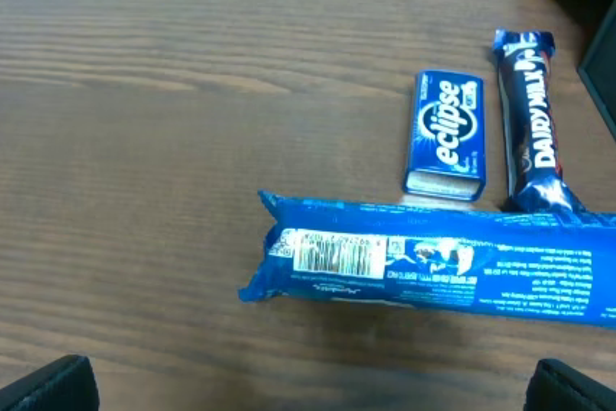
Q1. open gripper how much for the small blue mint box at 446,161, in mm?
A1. approx. 36 millimeters

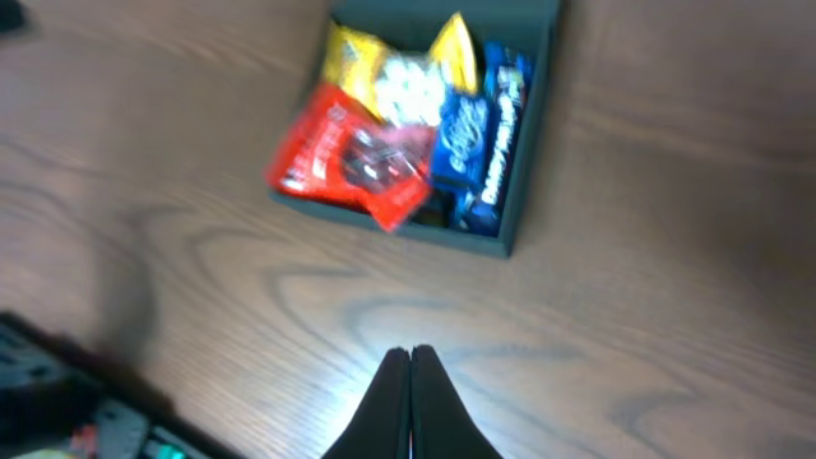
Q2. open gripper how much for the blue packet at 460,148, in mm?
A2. approx. 39 millimeters

